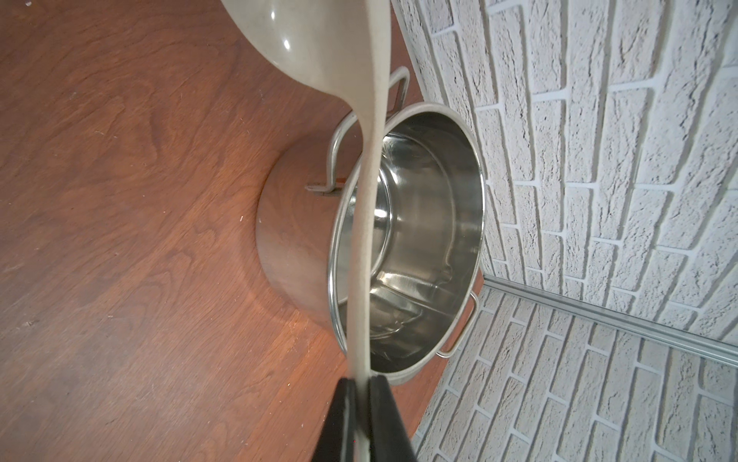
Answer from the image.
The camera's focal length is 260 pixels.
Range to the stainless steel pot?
39.3cm.
